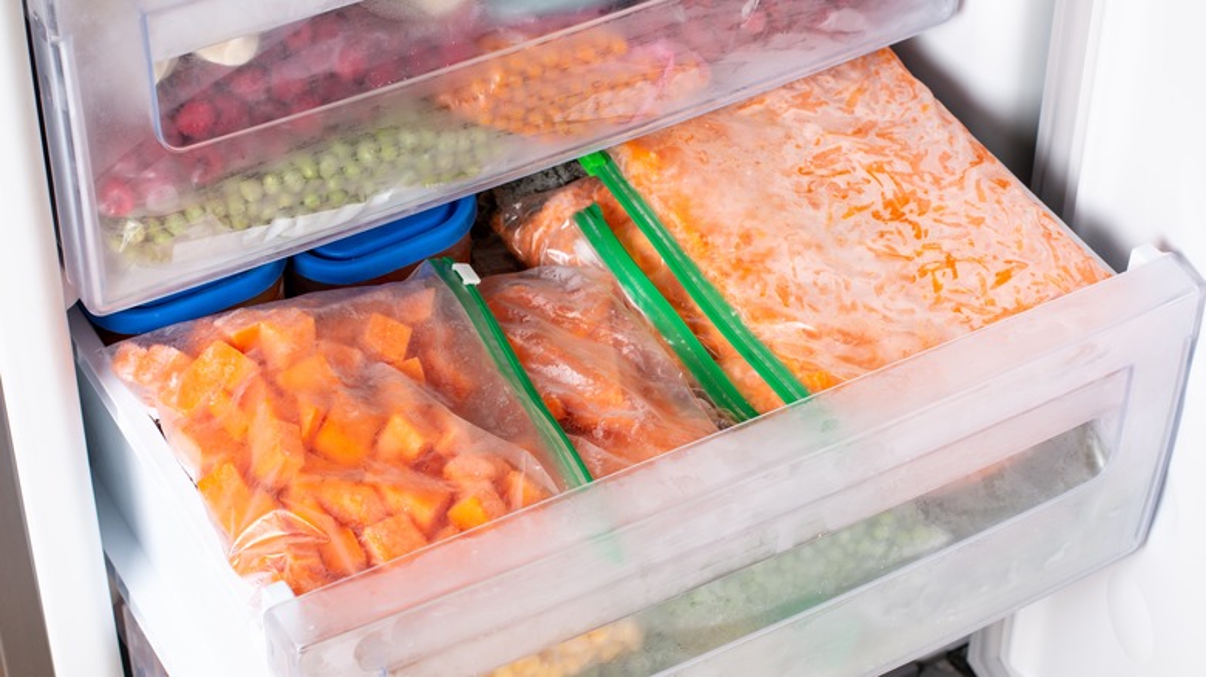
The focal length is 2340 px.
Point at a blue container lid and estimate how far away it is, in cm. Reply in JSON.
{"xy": [192, 302], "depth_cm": 107.9}
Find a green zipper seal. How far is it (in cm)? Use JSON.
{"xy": [696, 280], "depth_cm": 110.7}
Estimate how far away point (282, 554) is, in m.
0.963
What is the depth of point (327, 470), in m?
0.998
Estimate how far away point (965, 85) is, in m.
1.208
